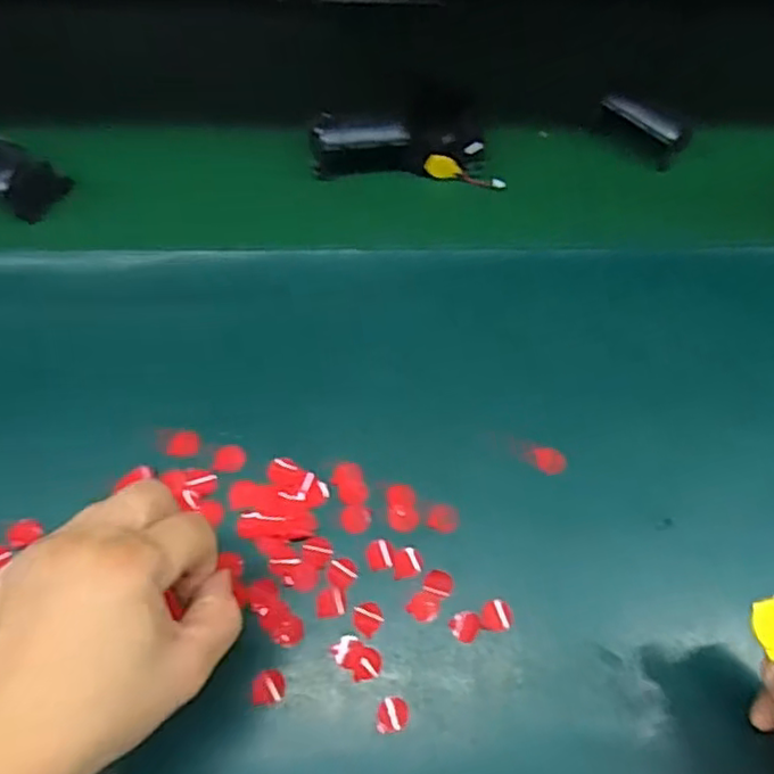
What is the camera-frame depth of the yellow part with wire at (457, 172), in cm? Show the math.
Edge pixels: (422, 167), (505, 182)
True span across the line of sight ≈ 6.2 cm
Apparent span = √((505 - 422)² + (182 - 167)²) = 84 px
Focal length ≈ 690 px
Depth = focal length × true span / apparent span = 690 × 6.2 / 84 = 50.9 cm
